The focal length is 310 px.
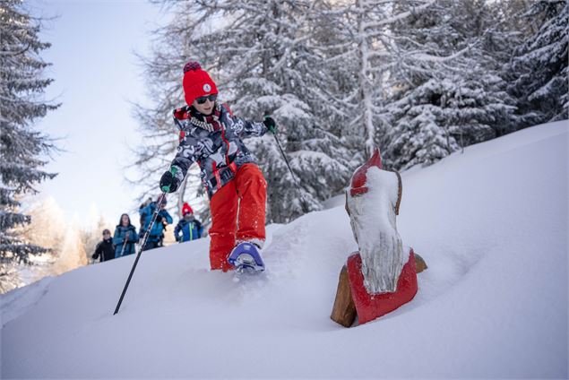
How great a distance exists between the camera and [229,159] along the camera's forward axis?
272 cm

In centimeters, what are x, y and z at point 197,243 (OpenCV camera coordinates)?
(-115, 71, 417)

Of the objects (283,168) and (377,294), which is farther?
(283,168)

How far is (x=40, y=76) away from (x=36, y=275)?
20.7 meters

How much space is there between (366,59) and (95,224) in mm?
42511

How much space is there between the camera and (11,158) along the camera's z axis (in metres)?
9.51

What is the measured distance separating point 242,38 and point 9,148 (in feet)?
25.2

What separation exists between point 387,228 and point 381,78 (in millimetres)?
9449

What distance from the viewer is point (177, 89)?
1057 centimetres

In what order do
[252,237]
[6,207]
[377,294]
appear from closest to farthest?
[377,294] → [252,237] → [6,207]

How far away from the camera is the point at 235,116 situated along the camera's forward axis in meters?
2.94

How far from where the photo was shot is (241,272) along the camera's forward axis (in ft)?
7.17

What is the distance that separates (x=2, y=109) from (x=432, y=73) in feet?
41.3

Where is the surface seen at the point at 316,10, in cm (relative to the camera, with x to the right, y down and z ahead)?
(97, -542, 949)

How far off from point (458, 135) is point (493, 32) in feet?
18.4

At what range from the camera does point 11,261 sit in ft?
31.4

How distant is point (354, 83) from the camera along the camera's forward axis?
12047mm

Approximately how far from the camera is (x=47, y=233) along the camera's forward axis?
77.1 ft

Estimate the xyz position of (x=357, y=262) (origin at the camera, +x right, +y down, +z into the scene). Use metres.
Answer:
(0.40, 0.40, 1.72)

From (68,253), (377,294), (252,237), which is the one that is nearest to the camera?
(377,294)

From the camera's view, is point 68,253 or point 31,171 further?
point 68,253

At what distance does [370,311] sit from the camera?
1.57 m

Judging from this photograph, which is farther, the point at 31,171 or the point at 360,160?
the point at 360,160
